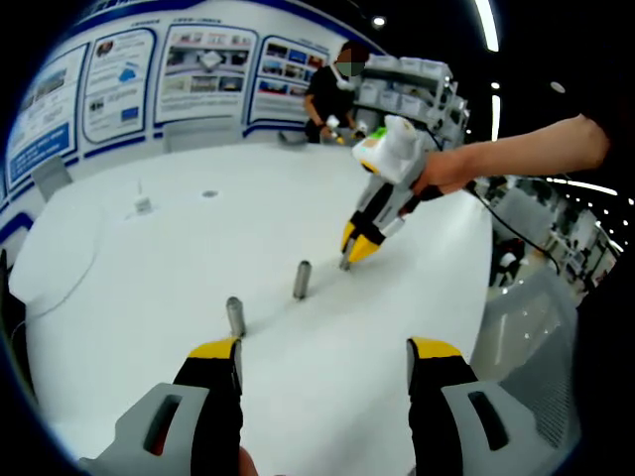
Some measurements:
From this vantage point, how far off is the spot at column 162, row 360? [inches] It's roughly 5.7 in from the lens.
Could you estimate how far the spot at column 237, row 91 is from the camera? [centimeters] I'd estimate 159.7 cm.
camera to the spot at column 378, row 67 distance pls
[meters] 1.825 m, roughly.
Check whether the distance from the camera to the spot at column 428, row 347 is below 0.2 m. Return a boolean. True
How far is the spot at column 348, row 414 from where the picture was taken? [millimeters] I'd say 149 mm.
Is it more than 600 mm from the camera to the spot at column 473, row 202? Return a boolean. True
